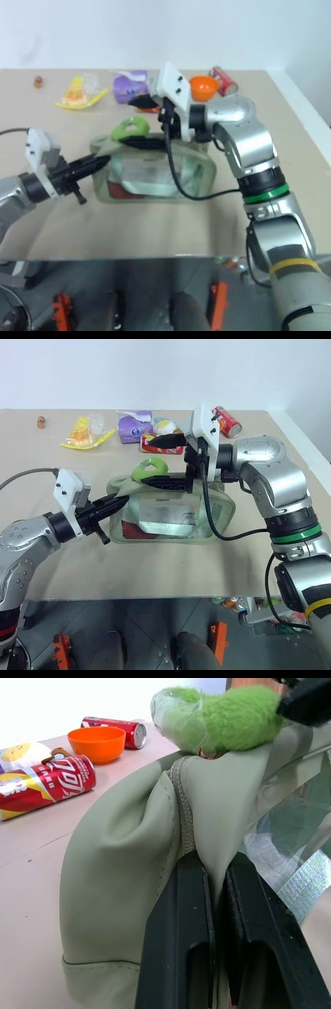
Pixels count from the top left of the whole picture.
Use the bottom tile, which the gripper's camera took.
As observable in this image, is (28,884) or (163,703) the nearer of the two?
(163,703)

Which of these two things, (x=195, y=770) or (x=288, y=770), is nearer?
(x=195, y=770)

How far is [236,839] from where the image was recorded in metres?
0.079

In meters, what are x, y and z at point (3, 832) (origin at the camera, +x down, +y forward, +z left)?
(-0.013, 0.336, 0.194)

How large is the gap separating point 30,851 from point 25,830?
46mm

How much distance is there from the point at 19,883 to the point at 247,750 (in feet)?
0.817

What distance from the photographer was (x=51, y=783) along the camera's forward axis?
368 mm

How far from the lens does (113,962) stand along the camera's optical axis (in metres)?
0.108

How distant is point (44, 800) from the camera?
0.370m

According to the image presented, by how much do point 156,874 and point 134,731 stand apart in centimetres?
52.6

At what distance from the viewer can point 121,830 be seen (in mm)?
97

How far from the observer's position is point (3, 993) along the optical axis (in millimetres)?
178

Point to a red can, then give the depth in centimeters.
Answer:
(34, 787), 35.6 centimeters

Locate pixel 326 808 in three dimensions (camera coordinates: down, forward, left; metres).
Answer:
(-0.024, 0.177, -0.110)

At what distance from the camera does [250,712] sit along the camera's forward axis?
93mm

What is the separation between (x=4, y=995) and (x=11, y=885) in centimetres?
11.2

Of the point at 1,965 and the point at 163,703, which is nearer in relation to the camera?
the point at 163,703

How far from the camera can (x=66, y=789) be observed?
38.3 centimetres
